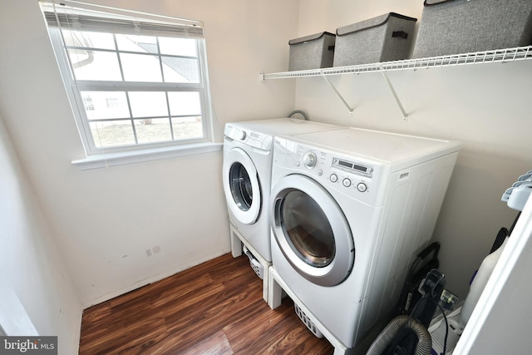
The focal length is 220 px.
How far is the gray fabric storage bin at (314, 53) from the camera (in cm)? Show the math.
Edge pixels: (289, 51), (334, 51)
Actual size ≈ 30.9 cm
Apparent size = 334 - 289 = 45 px
Distance from the camera = focal length · actual size / apparent size = 220 · 30.9 / 45 = 151.1 cm
